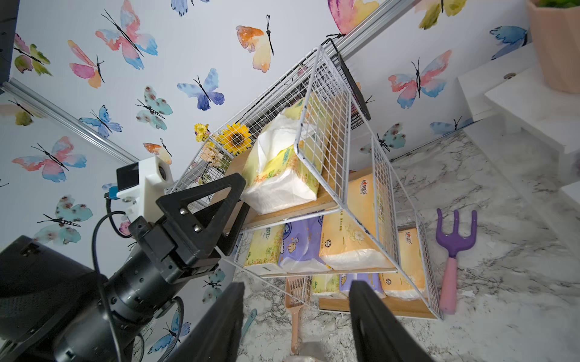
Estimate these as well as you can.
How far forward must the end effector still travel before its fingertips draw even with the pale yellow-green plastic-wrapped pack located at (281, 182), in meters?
roughly 0.104 meters
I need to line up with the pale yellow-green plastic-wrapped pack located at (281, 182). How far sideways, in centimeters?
left 1.1 centimeters
